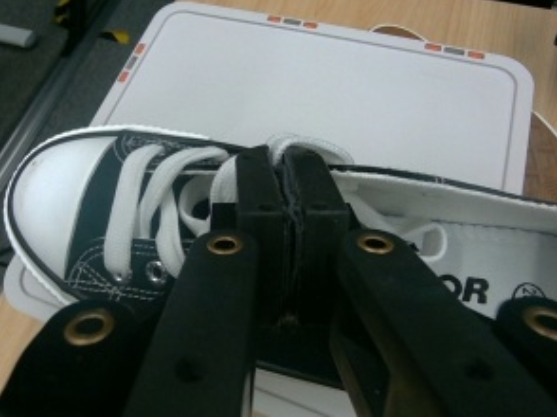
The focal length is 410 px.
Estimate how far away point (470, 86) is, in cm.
25.3
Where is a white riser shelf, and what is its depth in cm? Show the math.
Position in the image: (377, 95)
Endpoints: (128, 60), (527, 125)
Size in pixels = sqrt((527 - 128)^2 + (125 - 60)^2) = 404 px
Real size: about 26.1 cm
Depth = focal length * real size / size in pixels = 410 * 26.1 / 404 = 26.5 cm
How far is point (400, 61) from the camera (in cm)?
26.6
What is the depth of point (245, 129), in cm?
26.0
